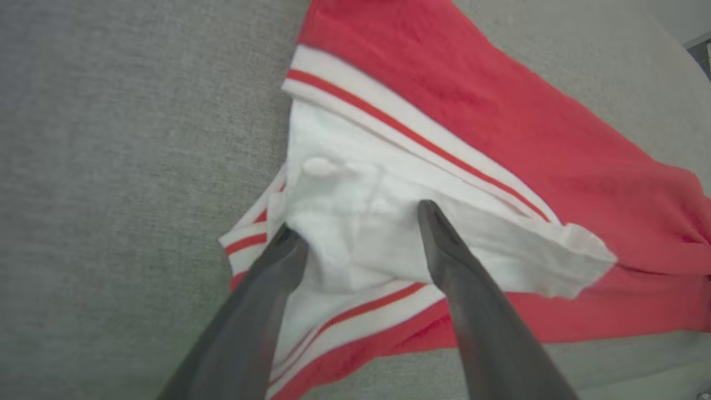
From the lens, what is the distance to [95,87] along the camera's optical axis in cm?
8.9

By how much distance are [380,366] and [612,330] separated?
176 mm

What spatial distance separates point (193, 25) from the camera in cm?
10.2

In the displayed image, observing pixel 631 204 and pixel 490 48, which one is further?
pixel 631 204

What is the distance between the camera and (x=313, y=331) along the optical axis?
10.4cm

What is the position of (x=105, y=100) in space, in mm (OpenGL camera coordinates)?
(-85, 31, -89)

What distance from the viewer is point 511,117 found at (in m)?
0.155

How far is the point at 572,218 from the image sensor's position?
16.4 cm

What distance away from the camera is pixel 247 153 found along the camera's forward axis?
0.104 meters

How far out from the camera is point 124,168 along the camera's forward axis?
9.0cm

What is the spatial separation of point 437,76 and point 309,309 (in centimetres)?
11.9

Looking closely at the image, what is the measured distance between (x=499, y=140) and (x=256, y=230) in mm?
134

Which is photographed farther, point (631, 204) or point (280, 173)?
point (631, 204)

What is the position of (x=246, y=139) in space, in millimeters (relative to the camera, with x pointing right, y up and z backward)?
(-41, 19, -104)

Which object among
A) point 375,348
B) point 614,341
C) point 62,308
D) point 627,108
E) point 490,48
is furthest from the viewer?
point 627,108

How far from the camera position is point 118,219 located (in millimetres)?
88

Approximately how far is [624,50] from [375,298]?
0.314m

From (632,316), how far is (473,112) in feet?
0.643

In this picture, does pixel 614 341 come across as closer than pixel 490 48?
No

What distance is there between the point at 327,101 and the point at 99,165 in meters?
0.082

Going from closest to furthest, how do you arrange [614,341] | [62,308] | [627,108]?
[62,308] → [614,341] → [627,108]

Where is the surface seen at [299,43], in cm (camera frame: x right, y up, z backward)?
(-2.1, 5.8, -10.5)

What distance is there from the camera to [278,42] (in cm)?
11.4
